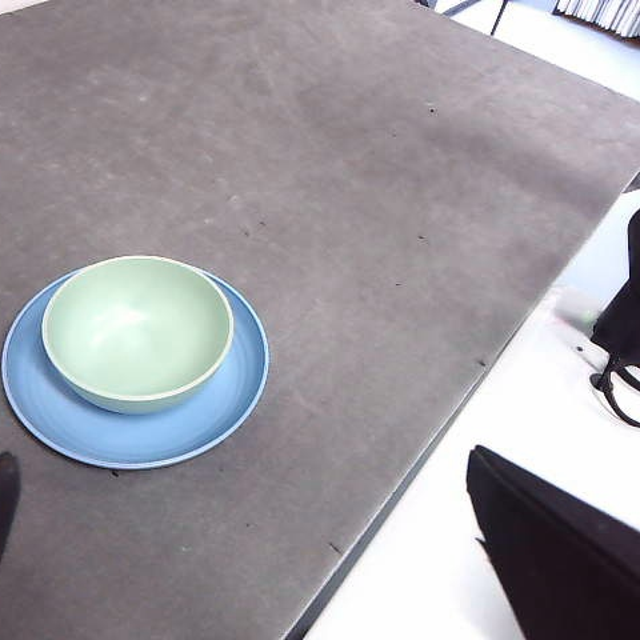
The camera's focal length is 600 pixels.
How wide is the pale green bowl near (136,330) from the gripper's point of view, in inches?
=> 5.4 inches
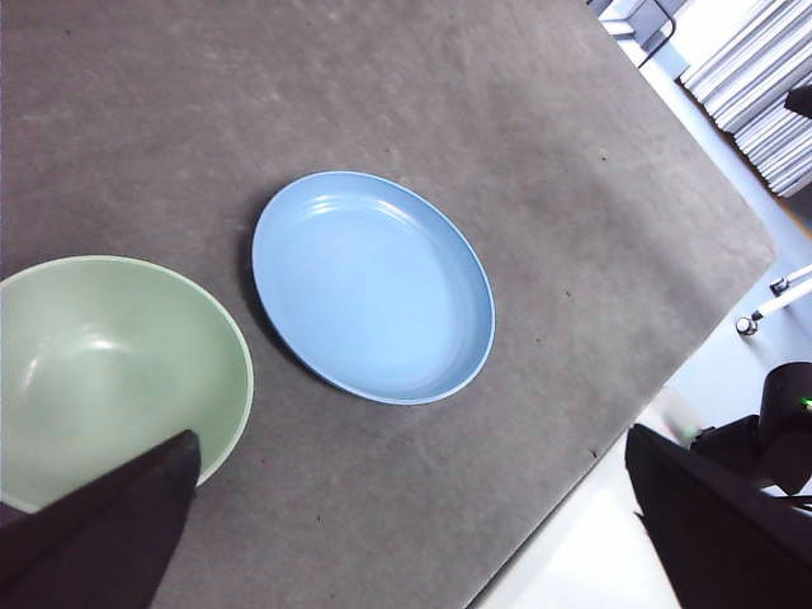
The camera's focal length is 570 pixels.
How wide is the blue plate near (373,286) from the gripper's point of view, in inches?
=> 7.8 inches
